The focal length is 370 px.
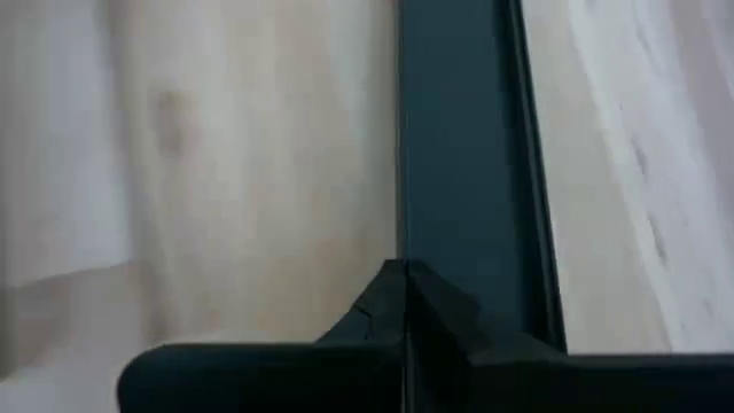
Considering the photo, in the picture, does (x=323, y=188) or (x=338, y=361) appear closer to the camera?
(x=338, y=361)

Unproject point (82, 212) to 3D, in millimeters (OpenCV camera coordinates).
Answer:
(-100, 2, 128)

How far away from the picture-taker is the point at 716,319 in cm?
17.1

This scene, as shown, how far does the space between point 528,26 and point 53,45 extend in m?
0.206

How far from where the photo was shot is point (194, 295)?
130mm

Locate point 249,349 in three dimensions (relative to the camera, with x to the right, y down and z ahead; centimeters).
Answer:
(-1.1, 1.4, 3.6)

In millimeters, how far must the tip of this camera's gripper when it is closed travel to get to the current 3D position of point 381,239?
40

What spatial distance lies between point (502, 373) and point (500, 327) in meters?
0.020

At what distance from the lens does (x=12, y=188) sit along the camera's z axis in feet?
0.413

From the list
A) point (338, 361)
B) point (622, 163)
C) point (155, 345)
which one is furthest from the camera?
point (622, 163)

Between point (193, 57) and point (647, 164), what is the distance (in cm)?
21.5

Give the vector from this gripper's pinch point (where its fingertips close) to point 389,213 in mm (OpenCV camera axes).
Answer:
(-2, -16, 42)

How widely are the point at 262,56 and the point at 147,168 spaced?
2.49 inches

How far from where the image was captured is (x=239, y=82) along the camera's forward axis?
0.491ft

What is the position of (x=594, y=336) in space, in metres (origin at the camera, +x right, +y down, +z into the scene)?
(0.096, 0.055, 0.158)

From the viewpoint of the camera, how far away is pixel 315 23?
16.2 centimetres

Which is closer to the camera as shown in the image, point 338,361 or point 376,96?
point 338,361

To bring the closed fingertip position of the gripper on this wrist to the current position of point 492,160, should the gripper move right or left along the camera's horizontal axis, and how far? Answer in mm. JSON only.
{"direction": "right", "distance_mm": 45}

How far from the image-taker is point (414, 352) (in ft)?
0.302

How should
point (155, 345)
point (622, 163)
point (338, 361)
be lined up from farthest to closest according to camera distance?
point (622, 163), point (155, 345), point (338, 361)

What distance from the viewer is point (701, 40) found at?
20.8 cm

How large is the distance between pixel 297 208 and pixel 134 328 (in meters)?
0.068

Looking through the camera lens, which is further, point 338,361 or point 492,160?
point 492,160

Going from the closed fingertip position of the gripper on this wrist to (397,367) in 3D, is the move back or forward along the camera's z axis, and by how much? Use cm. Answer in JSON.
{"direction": "back", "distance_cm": 7.3}

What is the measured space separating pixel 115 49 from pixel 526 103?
0.177m

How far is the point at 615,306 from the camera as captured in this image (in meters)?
0.162

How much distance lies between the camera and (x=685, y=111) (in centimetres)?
19.5
